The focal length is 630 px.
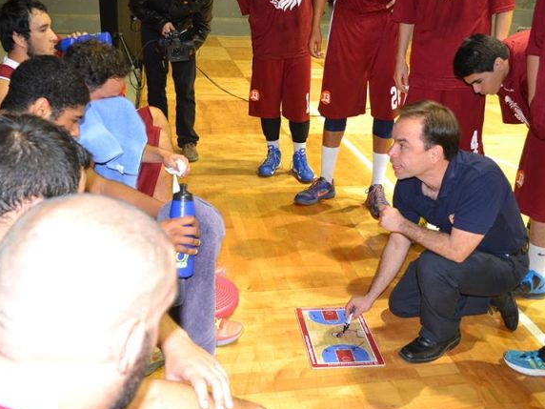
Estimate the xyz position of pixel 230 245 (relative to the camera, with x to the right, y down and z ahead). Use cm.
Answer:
(-23, 22, 336)

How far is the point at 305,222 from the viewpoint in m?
3.67

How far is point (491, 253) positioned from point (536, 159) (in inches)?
21.5

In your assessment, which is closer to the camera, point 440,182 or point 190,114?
point 440,182

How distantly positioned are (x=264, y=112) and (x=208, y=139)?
90cm

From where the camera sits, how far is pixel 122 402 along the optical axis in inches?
37.6

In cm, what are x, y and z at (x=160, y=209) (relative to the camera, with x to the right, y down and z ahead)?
(-39, 2, 216)

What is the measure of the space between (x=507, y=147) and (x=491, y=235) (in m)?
3.01

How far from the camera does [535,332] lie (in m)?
2.76

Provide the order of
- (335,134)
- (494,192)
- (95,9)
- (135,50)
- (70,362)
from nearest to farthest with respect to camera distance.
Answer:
(70,362), (494,192), (335,134), (135,50), (95,9)

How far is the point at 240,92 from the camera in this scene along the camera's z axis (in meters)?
6.57

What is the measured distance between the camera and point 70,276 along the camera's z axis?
0.83 meters

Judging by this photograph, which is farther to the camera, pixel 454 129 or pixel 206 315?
pixel 454 129

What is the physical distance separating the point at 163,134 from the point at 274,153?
4.78ft

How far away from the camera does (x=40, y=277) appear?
83 centimetres

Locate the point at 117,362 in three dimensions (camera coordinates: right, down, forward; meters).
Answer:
(-0.22, 0.23, 0.91)

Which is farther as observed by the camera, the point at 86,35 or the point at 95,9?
the point at 95,9

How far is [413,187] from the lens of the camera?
2.68 m

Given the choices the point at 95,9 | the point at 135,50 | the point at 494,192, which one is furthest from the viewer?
the point at 95,9

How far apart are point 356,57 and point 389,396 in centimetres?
217

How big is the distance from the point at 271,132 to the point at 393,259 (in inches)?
77.1

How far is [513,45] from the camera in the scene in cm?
301

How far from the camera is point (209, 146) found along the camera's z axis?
4.91m
